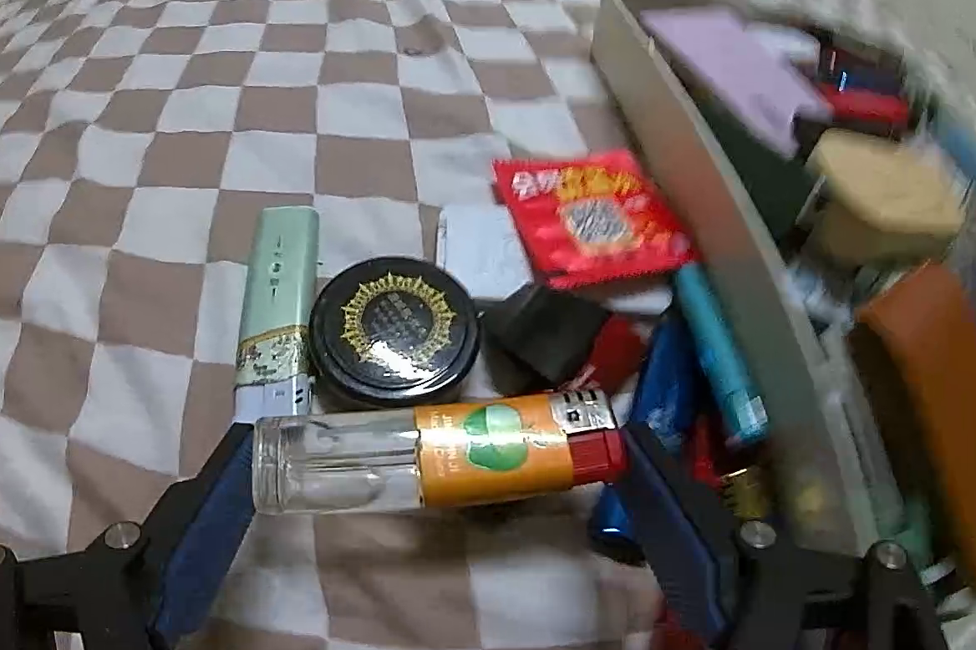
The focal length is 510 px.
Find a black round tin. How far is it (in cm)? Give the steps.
Location: (395, 329)
Edges: (309, 332), (479, 332)
Size in the image = 479 - 309 = 170 px
True size ≈ 4.8 cm
Depth = focal length * true size / size in the image = 510 * 4.8 / 170 = 14.4 cm
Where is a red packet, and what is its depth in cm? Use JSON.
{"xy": [590, 220], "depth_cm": 17.6}
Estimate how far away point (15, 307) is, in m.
0.152
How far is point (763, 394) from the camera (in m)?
0.130
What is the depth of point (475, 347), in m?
0.142
